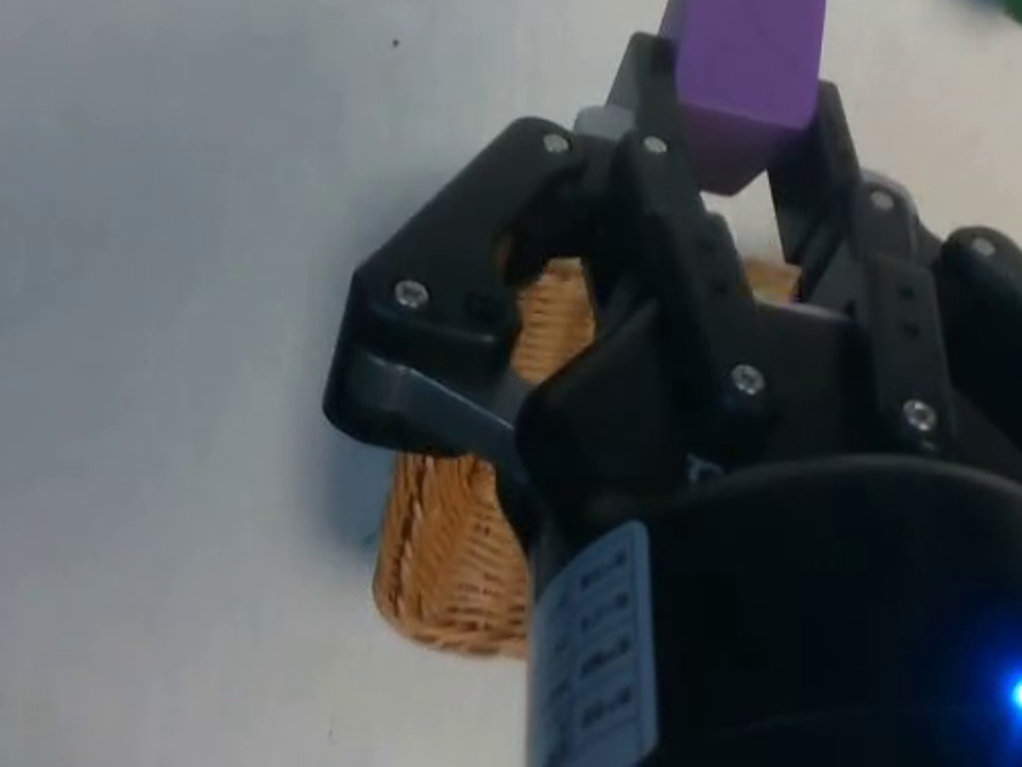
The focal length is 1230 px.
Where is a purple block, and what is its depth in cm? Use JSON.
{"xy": [747, 7], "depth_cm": 21.5}
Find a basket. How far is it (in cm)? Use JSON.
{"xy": [450, 563], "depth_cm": 50.0}
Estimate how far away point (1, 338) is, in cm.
47.0
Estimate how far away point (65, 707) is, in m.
0.575
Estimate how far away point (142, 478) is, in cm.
50.9
